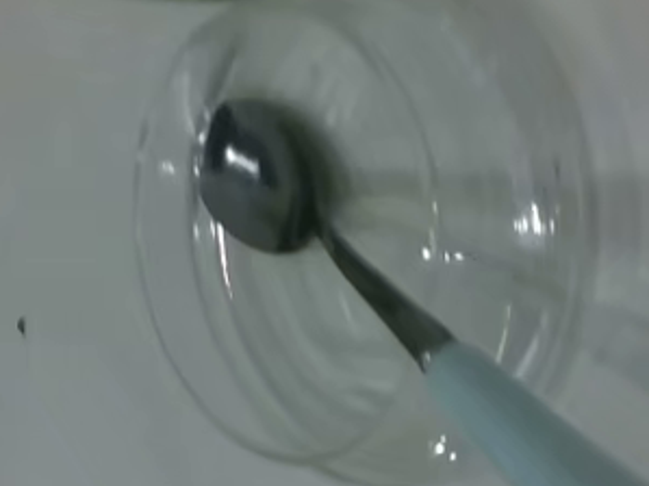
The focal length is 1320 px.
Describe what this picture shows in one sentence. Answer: A metal spoon with a pale blue handle rests in a clear, empty-looking container on a light-coloured surface.
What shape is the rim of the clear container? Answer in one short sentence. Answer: The rim is round.
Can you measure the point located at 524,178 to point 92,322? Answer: around 12.9 cm
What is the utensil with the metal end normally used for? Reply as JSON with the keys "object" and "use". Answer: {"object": "spoon", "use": "scooping, stirring or eating food"}
